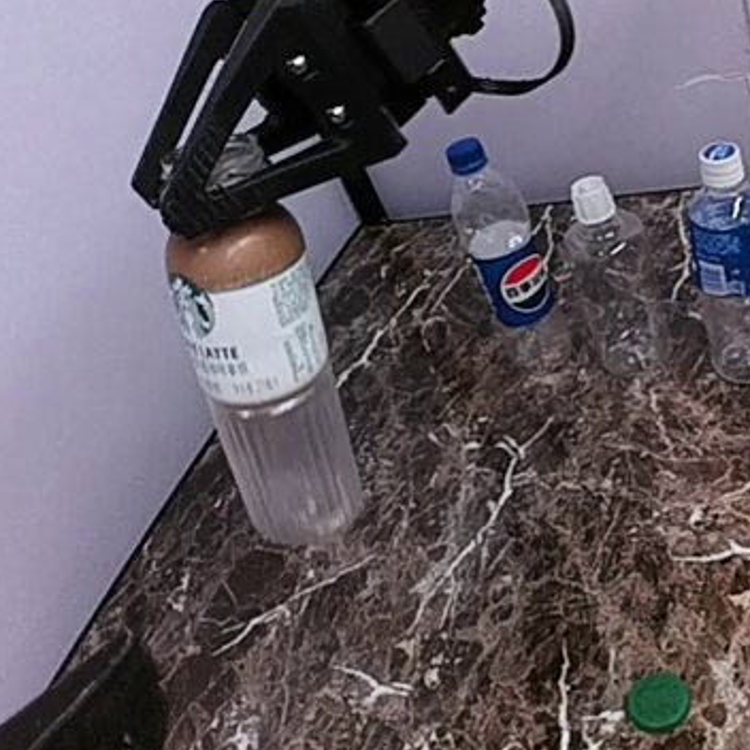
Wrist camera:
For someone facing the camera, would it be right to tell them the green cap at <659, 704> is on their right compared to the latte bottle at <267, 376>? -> no
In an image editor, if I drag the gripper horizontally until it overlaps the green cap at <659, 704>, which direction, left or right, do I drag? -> right
